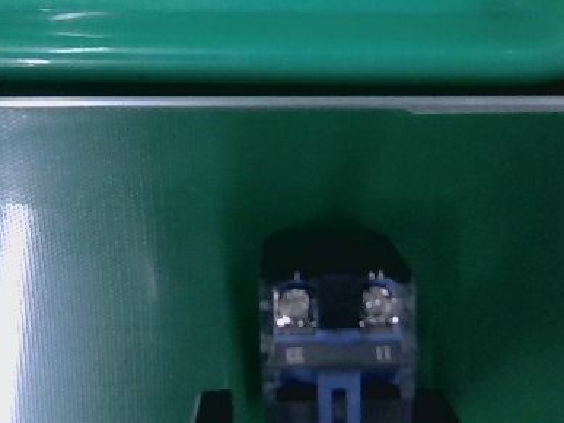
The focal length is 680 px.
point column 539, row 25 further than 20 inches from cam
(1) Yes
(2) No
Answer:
2
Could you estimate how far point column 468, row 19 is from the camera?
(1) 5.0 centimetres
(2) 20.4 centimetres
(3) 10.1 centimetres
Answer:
2
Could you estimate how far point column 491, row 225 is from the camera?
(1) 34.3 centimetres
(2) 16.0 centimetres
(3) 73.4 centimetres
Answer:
2
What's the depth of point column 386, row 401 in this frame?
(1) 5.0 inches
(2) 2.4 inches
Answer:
1
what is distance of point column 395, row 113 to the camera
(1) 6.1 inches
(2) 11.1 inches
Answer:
1
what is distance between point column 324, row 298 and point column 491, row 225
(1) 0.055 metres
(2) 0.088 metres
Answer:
1
